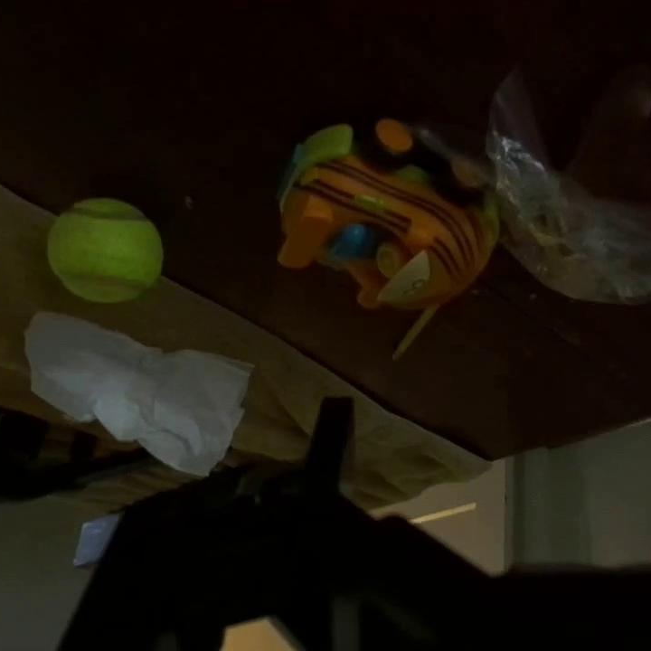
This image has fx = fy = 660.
[request] If the robot turns its camera a little to the right, does the yellow-green tennis ball move toward the middle of the view? Return JSON.
[reply] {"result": "no"}
[request] If you stood in front of the camera, facing it, which way, right or left, would you turn your head to look straight at the white tissue? Return JSON.
[reply] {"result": "right"}
[request] Panning which way, right or left, would be a mistake if you want the white tissue centred in the shot? Return JSON.
[reply] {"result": "right"}
